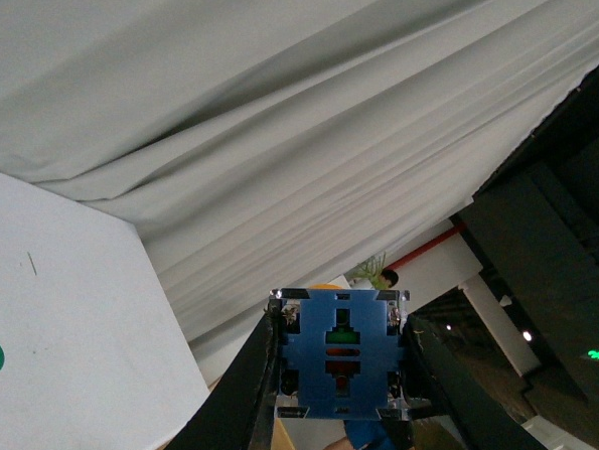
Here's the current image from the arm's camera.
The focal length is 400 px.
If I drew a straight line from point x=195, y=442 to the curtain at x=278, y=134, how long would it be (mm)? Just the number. 776
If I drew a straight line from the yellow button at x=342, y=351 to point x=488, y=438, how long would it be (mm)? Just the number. 37
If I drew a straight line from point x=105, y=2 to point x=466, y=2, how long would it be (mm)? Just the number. 607
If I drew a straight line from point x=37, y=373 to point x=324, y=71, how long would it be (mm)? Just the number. 622
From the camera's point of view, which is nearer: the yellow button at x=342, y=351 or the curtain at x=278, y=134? yellow button
